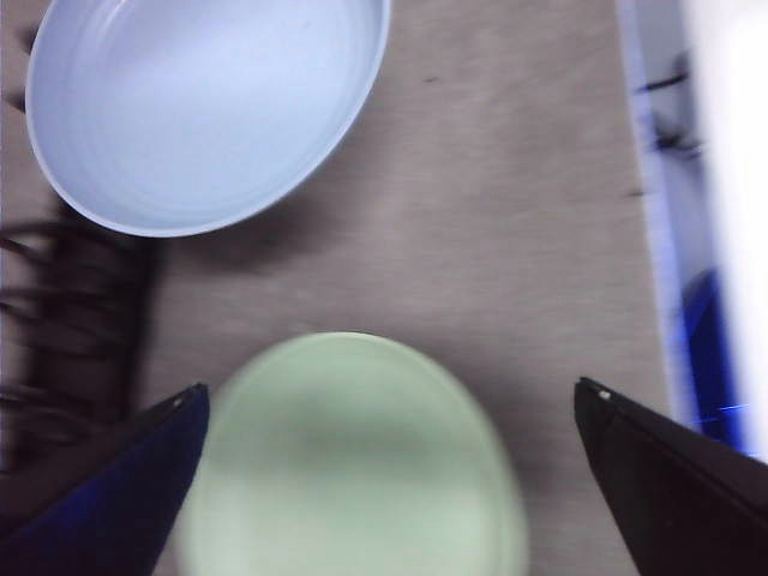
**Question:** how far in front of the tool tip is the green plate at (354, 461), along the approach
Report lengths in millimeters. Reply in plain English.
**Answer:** The remaining forward travel before the fingers are even with the green plate at (354, 461) is 158 mm.

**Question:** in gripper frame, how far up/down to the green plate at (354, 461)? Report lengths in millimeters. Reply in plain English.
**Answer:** For the arm to point straight at the green plate at (354, 461), its up/down shift in the gripper's own frame is 135 mm down.

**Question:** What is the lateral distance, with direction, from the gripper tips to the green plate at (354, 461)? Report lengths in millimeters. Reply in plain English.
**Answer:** The horizontal offset in the image from the tool tip to the green plate at (354, 461) is 24 mm left.

